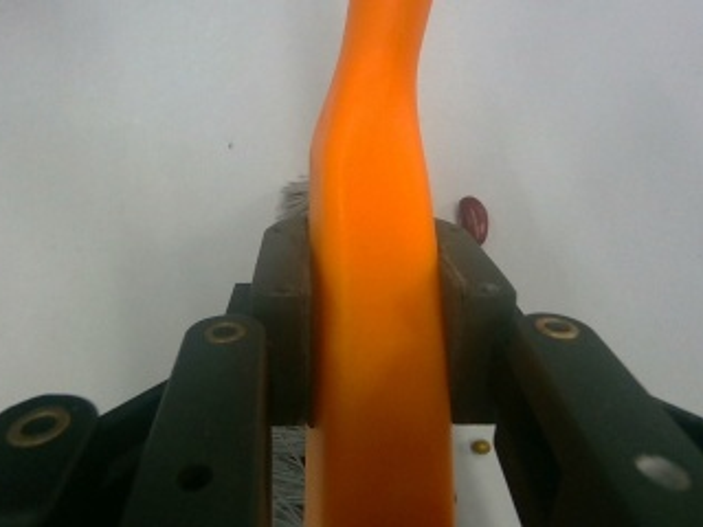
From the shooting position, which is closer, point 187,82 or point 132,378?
point 132,378

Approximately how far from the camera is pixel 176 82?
17.5 centimetres

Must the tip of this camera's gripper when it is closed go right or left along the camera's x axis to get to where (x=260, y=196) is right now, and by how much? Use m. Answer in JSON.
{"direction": "left", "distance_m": 0.034}

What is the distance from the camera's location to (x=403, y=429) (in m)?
0.075

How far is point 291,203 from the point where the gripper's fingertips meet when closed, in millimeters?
56

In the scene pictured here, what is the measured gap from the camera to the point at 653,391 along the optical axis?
0.135 meters

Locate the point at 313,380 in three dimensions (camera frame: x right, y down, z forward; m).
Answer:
(-0.006, 0.019, 0.078)

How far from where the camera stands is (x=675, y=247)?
0.147 metres

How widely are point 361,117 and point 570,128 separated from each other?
0.372 ft

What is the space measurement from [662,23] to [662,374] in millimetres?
121

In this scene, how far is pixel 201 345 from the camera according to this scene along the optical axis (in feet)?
0.222

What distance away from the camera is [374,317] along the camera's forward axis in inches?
3.04

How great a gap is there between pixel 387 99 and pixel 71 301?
0.427 feet

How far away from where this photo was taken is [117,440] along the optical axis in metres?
0.062

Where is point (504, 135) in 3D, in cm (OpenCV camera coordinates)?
(5.0, -4.3, 16.1)

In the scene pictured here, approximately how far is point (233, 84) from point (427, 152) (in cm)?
7.5

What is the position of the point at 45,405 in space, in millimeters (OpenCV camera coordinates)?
(-39, 18, 58)

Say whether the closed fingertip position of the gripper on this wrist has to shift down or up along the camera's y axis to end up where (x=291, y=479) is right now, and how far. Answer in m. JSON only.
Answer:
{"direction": "down", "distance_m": 0.045}

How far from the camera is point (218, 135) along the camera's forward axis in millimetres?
167

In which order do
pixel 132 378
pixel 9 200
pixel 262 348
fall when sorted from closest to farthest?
pixel 262 348 → pixel 132 378 → pixel 9 200

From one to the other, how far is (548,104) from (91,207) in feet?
0.526

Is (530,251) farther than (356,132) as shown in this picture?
Yes

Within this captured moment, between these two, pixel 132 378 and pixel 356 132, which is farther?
pixel 132 378

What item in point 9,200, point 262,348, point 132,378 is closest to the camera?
point 262,348

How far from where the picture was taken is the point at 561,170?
0.156 meters

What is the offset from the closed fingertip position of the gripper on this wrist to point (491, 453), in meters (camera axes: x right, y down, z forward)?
(0.035, 0.045, 0.019)
